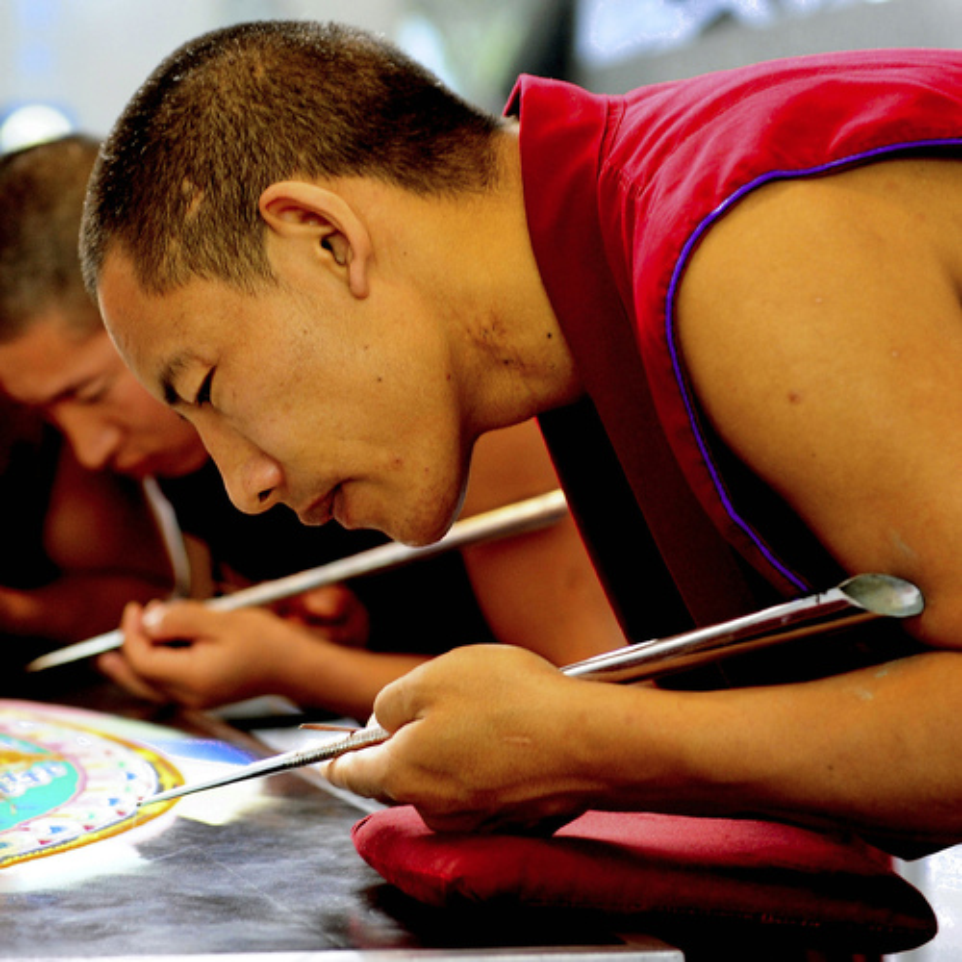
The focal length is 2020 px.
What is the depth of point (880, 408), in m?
0.90
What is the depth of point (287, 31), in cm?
114.7
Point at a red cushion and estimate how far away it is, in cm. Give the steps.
Location: (658, 870)
Edge pixels: (358, 847), (924, 899)
Size in pixels = √((924 - 358)² + (899 - 847)²) = 568 px
Real size ≈ 27.1 cm
Depth = focal length × real size / size in pixels = 2020 × 27.1 / 568 = 96.4 cm
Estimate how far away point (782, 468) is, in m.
0.93
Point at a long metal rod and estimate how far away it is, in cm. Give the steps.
Location: (658, 657)
Edge pixels: (145, 801), (912, 587)
Size in pixels = √((912 - 145)² + (801 - 587)²) = 796 px
Real size ≈ 37.8 cm
Depth = focal length × real size / size in pixels = 2020 × 37.8 / 796 = 95.9 cm
